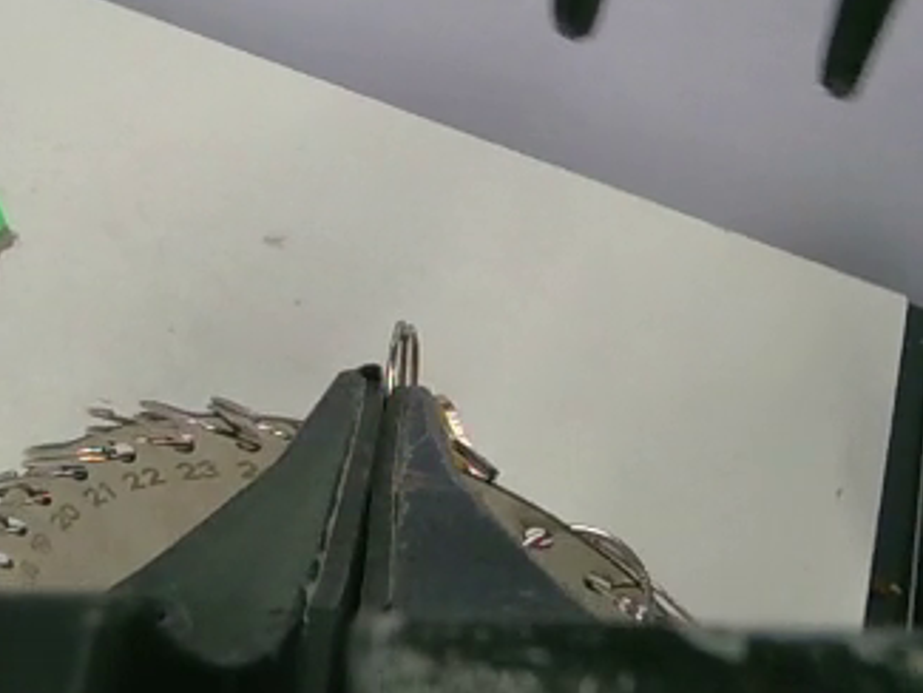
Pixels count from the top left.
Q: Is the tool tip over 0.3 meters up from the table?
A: No.
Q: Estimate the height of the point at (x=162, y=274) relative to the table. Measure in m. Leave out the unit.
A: 0.000
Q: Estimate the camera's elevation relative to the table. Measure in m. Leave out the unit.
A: 0.330
